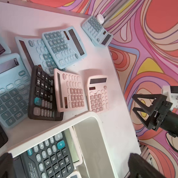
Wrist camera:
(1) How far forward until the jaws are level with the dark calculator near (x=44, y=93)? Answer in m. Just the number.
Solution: 0.192
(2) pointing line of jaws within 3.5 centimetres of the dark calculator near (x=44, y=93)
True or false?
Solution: False.
